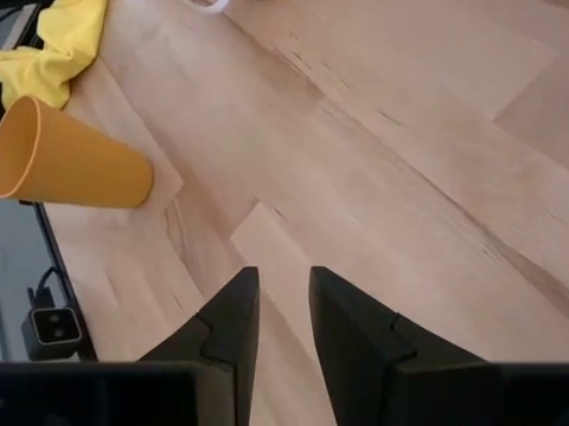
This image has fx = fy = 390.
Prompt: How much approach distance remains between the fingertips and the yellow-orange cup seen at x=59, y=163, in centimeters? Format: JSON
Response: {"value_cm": 19.9}

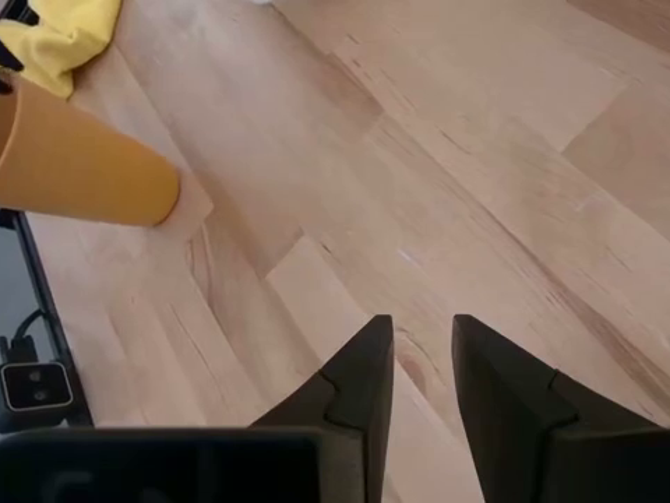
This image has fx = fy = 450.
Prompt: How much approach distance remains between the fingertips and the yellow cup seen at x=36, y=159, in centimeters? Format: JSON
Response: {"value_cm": 17.3}

